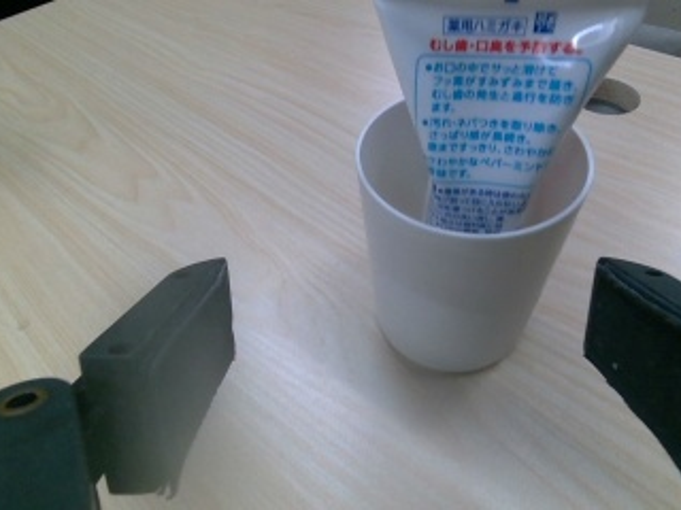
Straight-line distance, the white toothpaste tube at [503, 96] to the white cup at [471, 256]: 4.4 cm.
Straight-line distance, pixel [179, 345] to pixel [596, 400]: 18.2 cm.
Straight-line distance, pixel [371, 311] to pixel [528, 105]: 13.9 cm.
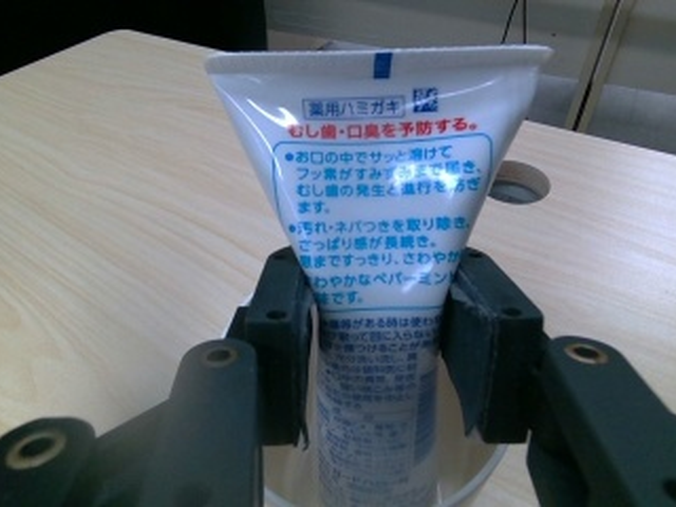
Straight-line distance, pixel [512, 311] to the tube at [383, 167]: 3.3 cm.
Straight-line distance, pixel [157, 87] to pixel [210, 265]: 26.9 cm.
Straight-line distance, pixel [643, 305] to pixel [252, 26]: 123.2 cm.
